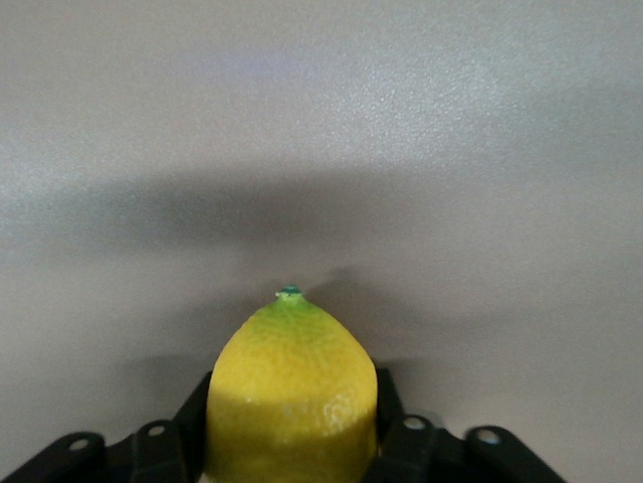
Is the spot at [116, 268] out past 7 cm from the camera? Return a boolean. true
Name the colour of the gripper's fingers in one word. Black
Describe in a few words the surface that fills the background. A plain, slightly shiny grey surface
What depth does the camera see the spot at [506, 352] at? 15.8 cm
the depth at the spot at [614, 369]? 15.8 cm
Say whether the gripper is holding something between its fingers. Yes, it is holding something.
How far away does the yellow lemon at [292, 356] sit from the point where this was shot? 11.7 cm
